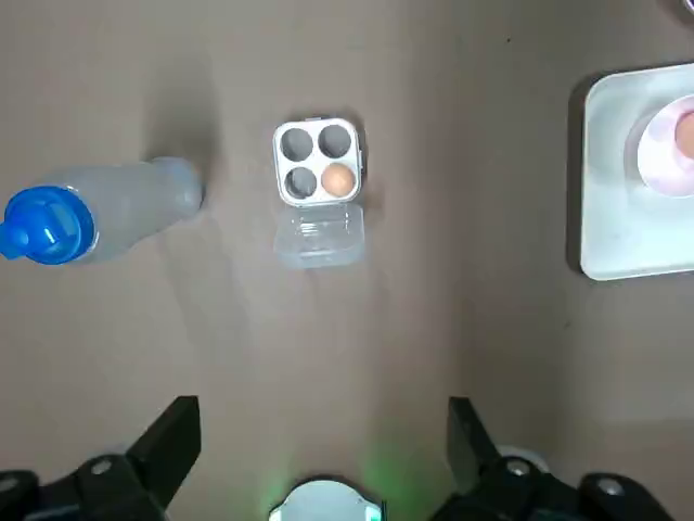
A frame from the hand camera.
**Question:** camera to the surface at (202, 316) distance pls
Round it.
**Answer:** Roughly 62 cm.

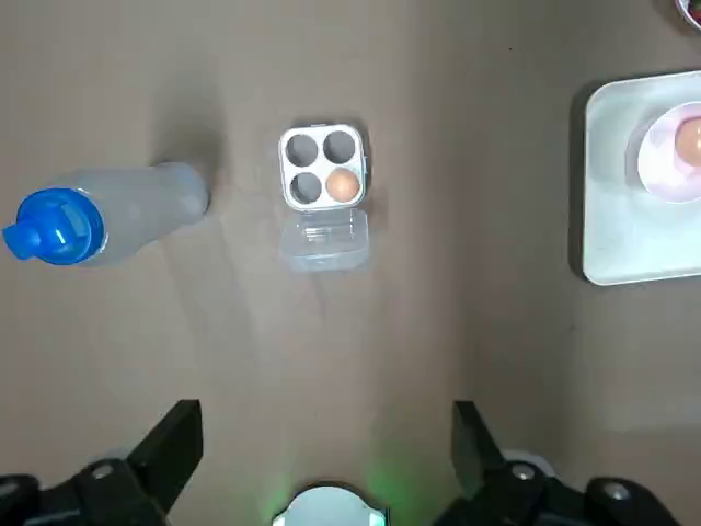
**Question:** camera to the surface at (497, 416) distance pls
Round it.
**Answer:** Roughly 66 cm.

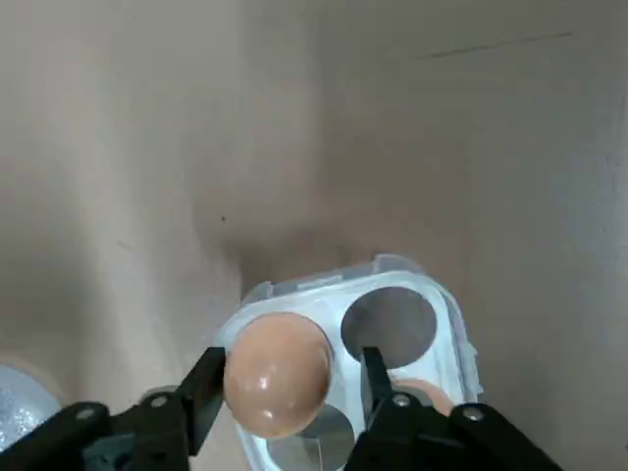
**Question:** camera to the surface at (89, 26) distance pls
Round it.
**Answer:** Roughly 16 cm.

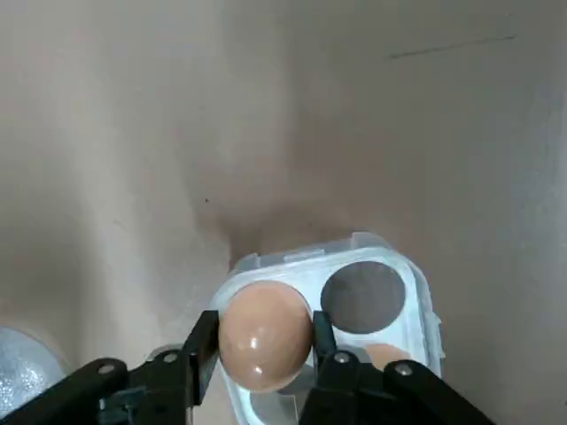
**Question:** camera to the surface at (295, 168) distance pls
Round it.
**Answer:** Roughly 18 cm.

